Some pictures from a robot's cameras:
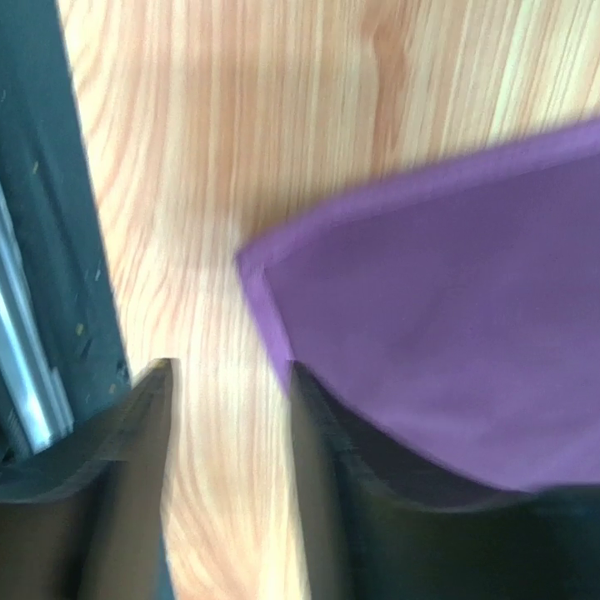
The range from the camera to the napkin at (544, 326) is 0.18 m.
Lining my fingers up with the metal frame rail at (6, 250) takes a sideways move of 0.08 m left.
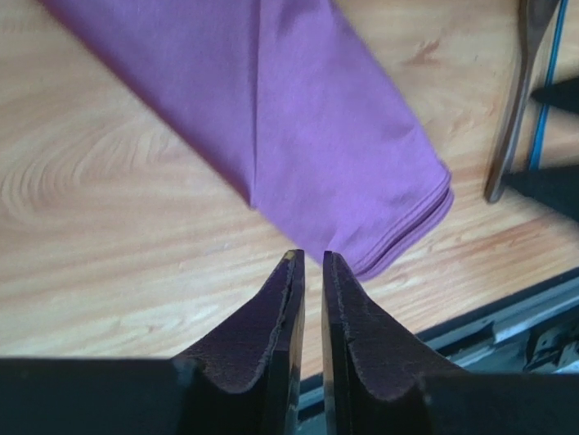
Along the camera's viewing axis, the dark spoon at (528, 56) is 0.30 m out.
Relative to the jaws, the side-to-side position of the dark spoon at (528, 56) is 0.12 m right.
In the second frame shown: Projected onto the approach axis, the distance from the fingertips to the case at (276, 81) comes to 0.10 m.
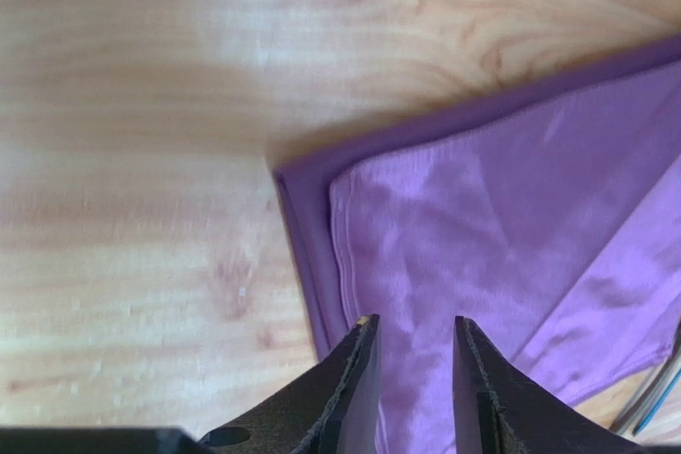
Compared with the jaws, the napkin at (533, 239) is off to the right.
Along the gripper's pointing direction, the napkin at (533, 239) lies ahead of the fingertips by 0.09 m.
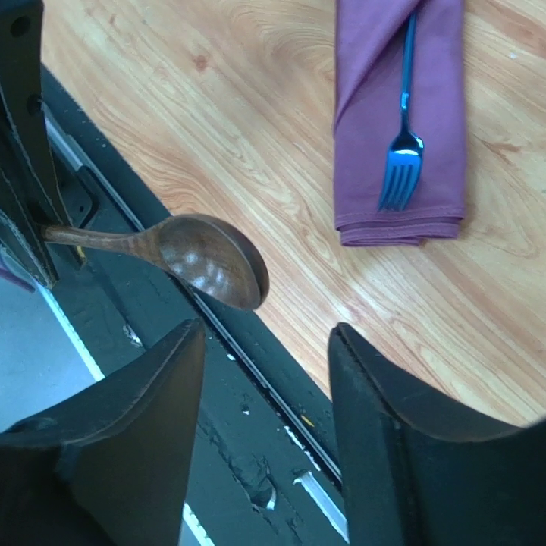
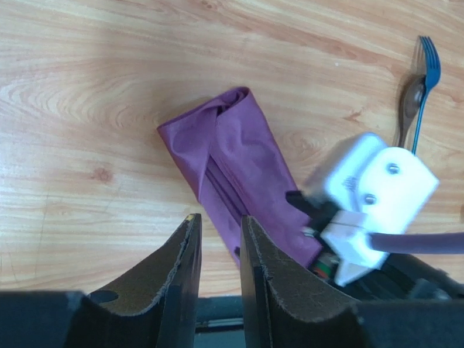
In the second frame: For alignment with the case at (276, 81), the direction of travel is left.
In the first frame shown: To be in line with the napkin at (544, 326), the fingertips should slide 0.10 m right.
